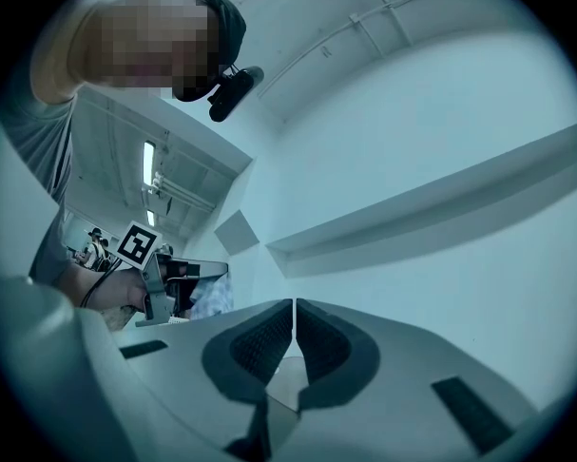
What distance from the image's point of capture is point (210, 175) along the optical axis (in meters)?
2.28

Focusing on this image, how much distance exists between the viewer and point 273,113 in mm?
1385

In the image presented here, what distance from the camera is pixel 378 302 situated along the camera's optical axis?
389 millimetres

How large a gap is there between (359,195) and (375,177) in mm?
82

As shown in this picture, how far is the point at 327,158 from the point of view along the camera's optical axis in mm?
627

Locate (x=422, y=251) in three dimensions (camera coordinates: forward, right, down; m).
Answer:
(0.346, 0.418, 0.063)

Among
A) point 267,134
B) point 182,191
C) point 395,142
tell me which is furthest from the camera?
point 182,191

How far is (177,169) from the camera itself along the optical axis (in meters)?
2.18

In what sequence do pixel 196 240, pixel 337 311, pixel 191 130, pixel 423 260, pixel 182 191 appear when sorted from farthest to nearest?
1. pixel 196 240
2. pixel 182 191
3. pixel 191 130
4. pixel 423 260
5. pixel 337 311

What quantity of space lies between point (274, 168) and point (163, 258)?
3.099 feet

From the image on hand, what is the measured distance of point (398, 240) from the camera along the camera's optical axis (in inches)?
16.32

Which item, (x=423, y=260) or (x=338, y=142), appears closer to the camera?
(x=423, y=260)

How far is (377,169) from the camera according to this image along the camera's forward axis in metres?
0.41

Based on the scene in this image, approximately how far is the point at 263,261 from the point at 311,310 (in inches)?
24.36

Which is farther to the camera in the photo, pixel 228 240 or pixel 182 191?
pixel 182 191

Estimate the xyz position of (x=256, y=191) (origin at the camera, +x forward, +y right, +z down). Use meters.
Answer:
(0.793, -0.184, -0.224)

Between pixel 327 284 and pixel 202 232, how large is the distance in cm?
266.6

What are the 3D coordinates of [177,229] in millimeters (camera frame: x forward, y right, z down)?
(4006, -3574, -53)

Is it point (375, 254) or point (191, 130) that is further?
point (191, 130)

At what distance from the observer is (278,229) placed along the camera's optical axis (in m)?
0.68

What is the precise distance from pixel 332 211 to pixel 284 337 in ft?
1.47

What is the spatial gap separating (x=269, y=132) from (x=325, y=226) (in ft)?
3.94

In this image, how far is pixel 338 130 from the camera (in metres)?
0.66
